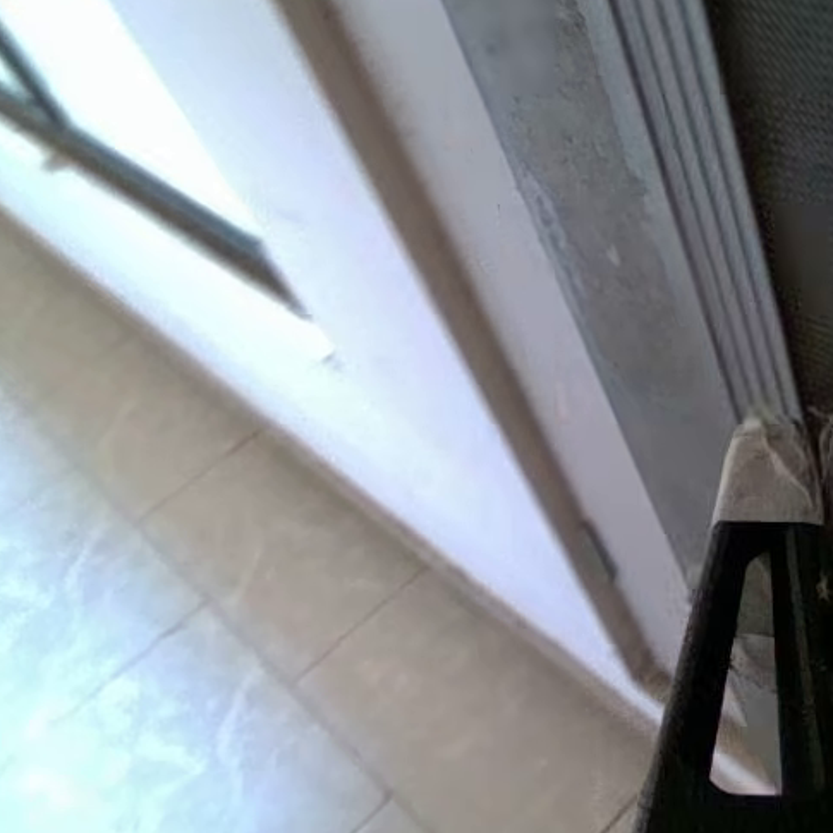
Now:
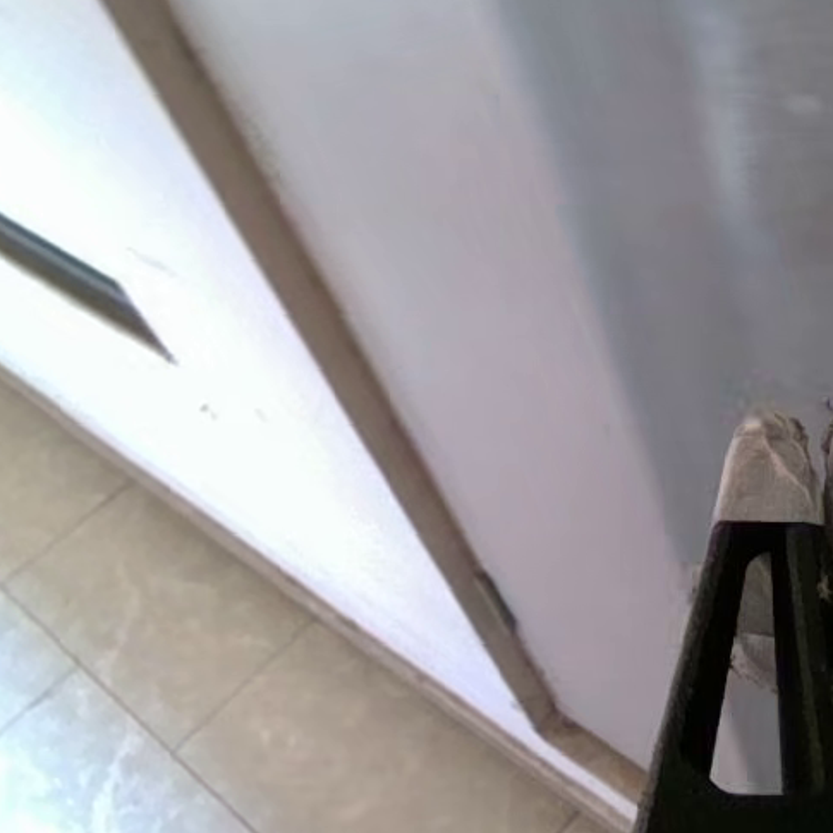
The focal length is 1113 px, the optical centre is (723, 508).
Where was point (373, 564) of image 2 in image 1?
[482, 512]
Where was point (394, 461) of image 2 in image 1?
[506, 409]
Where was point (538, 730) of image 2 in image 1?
[633, 679]
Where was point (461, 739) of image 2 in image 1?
[559, 686]
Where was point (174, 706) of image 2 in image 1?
[292, 643]
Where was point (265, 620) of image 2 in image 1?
[378, 566]
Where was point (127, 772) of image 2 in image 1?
[250, 701]
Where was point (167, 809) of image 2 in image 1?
[284, 739]
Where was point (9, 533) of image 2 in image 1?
[146, 475]
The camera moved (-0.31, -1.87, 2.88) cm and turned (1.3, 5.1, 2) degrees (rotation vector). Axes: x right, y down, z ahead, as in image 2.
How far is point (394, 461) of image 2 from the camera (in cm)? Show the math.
Match in image 1: (506, 409)
Lens distortion: small
Without the rotation = (506, 409) rotated by (-1.3, -5.1, -2) degrees = (399, 442)
Disparity in y = 442 - 461 = -19 px
Pixels from centre = 442 - 508 = -66 px
Depth = (focal length * move down - pixels from centre * move ahead) / disparity = (1113 * (-1.87) - (-66) * 2.88) / (-19) = (-2081.31 - (-190.08)) / (-19) = -1891.23 / (-19) = 99.5 cm
